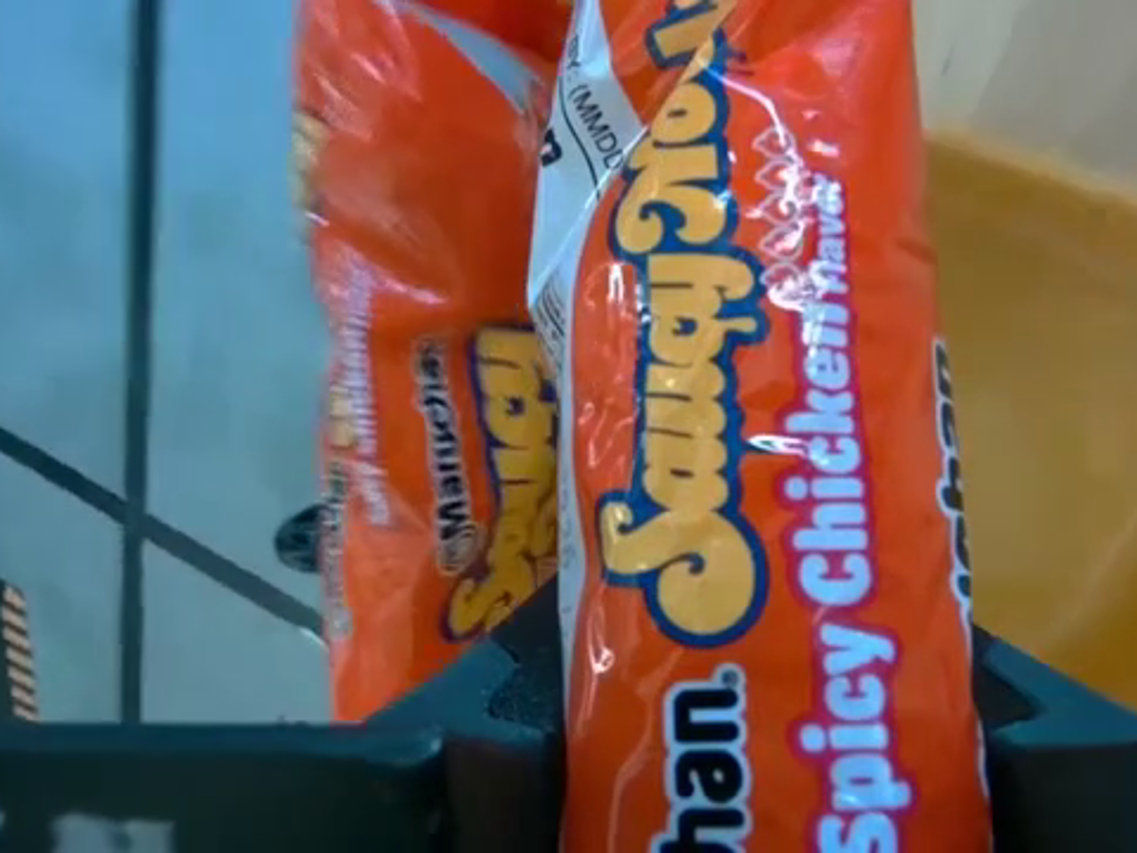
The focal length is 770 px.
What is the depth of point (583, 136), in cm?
8.1
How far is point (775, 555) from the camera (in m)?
0.06
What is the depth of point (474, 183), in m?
0.14
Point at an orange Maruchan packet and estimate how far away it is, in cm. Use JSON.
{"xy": [766, 548], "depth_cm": 6.1}
